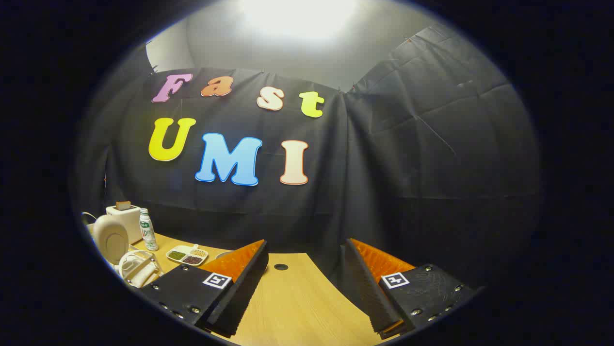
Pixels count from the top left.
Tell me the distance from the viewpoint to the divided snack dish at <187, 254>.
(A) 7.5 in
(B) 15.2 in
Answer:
(B)
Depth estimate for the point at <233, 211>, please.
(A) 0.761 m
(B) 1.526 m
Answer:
(A)
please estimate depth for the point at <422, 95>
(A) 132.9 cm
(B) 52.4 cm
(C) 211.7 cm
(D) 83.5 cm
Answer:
(B)
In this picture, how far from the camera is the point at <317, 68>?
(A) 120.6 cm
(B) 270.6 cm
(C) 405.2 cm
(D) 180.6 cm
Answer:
(A)
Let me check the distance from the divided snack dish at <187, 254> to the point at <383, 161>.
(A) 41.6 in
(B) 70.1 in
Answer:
(A)
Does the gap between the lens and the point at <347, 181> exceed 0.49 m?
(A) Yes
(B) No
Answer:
(A)
